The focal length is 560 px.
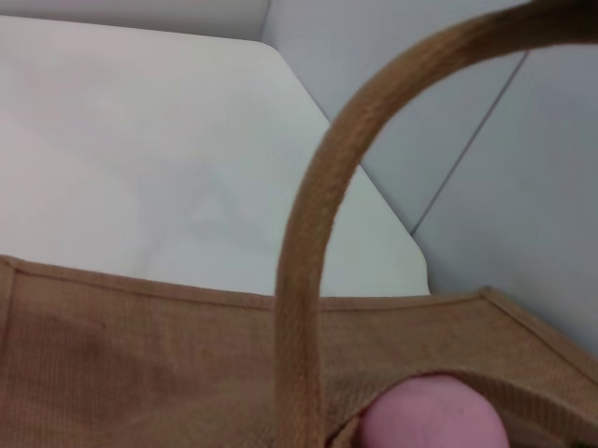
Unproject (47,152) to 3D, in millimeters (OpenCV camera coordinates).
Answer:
(-210, -59, 465)

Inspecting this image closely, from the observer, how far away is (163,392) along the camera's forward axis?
332 millimetres

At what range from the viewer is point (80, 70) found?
1.880 ft

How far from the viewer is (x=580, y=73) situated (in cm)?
39.4

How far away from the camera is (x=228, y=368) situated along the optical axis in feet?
1.168

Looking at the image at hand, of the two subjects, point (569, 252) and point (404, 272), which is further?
point (404, 272)

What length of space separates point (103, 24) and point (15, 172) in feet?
1.020

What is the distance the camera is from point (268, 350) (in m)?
0.377

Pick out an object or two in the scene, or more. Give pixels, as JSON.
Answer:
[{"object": "peach", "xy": [434, 414]}, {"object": "loop handle", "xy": [308, 279]}]

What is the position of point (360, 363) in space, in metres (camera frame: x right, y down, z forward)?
(0.038, 0.096, 0.393)

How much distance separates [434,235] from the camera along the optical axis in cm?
53.1

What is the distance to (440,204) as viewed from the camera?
0.522 meters

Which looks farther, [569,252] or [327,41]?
[327,41]

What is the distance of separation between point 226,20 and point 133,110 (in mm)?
268

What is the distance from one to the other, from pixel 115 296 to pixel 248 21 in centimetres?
51.8

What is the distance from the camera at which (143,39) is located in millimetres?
666

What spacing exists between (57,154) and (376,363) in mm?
305

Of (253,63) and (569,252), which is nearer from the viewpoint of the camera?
(569,252)
